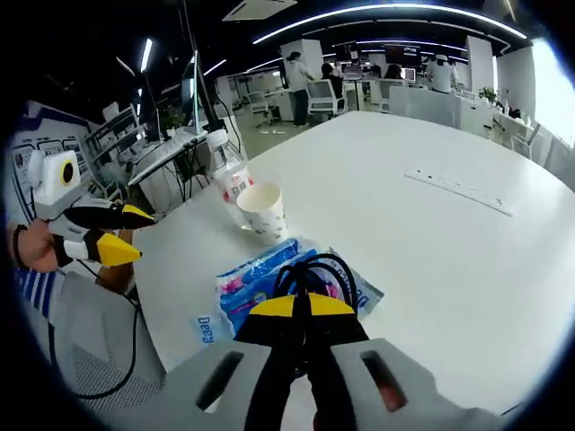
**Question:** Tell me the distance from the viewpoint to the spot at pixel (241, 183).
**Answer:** approx. 11.0 inches

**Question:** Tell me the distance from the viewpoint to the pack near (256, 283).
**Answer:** approx. 7.8 inches

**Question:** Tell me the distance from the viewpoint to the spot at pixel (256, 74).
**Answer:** approx. 157.5 inches

